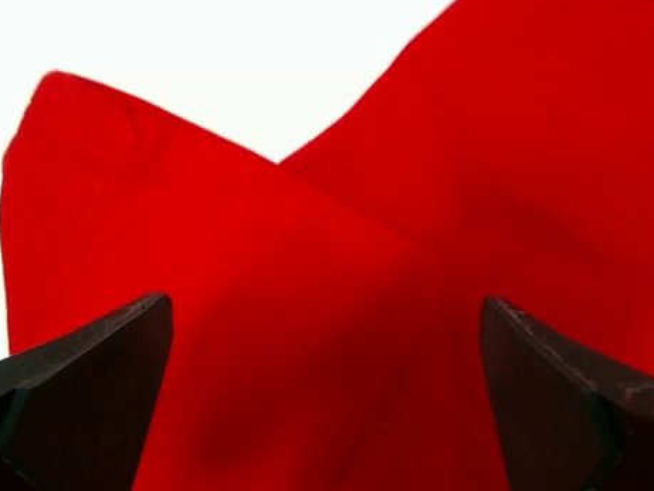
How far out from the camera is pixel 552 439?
0.310ft

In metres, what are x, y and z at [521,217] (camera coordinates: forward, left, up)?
(0.188, -0.066, 0.009)

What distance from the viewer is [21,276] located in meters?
0.213

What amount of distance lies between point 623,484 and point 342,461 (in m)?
0.138

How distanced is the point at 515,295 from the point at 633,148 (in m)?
0.063

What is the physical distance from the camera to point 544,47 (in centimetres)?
18.9

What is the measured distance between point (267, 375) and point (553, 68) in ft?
0.480

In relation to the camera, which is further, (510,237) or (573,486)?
(510,237)

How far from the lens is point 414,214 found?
0.632 feet

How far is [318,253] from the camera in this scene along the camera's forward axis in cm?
19.6

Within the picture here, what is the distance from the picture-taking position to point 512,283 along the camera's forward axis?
18.8cm

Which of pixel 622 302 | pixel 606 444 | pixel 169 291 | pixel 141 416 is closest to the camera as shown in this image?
pixel 606 444

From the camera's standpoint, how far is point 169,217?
205 millimetres

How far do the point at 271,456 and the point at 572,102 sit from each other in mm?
162

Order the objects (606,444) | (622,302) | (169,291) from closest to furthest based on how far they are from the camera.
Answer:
(606,444) < (622,302) < (169,291)

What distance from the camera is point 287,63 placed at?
207mm

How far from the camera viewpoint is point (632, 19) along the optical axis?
18.6cm

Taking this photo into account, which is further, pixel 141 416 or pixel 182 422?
pixel 182 422

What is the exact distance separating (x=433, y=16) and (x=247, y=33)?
69 millimetres

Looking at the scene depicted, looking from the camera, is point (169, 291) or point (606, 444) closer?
point (606, 444)

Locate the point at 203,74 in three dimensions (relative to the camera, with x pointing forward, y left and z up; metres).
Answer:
(0.211, 0.046, 0.065)

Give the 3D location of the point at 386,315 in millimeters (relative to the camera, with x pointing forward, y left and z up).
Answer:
(194, -21, -24)

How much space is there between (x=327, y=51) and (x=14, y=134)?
12.7 cm
